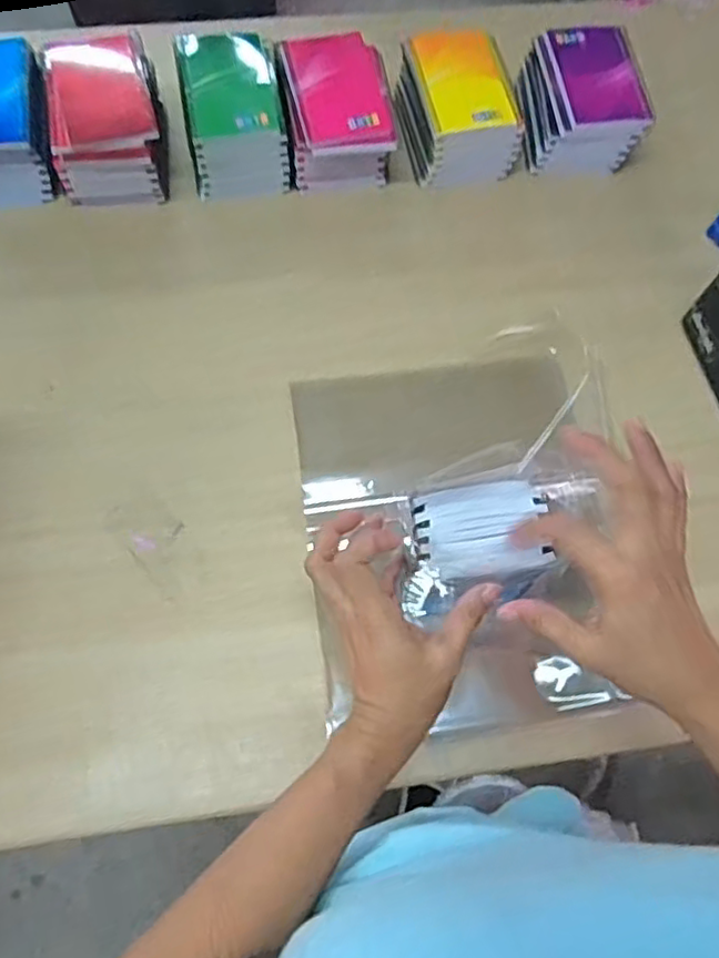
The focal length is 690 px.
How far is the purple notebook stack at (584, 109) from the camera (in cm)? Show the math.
Edge pixels: (584, 26), (584, 174)
True size ≈ 15.6 cm
Size in pixels = 174 - 26 = 148 px
Depth = focal length × true size / size in pixels = 690 × 15.6 / 148 = 72.7 cm
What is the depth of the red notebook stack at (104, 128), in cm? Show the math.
Edge pixels: (104, 31), (104, 205)
True size ≈ 17.0 cm
Size in pixels = 205 - 31 = 174 px
Depth = focal length × true size / size in pixels = 690 × 17.0 / 174 = 67.4 cm
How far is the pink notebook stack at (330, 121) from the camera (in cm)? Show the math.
Edge pixels: (326, 35), (349, 188)
True size ≈ 15.5 cm
Size in pixels = √((349 - 326)² + (188 - 35)²) = 155 px
Depth = focal length × true size / size in pixels = 690 × 15.5 / 155 = 69.0 cm
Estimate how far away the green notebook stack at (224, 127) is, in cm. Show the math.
Edge pixels: (220, 33), (246, 197)
True size ≈ 16.9 cm
Size in pixels = √((246 - 220)² + (197 - 33)²) = 166 px
Depth = focal length × true size / size in pixels = 690 × 16.9 / 166 = 70.2 cm
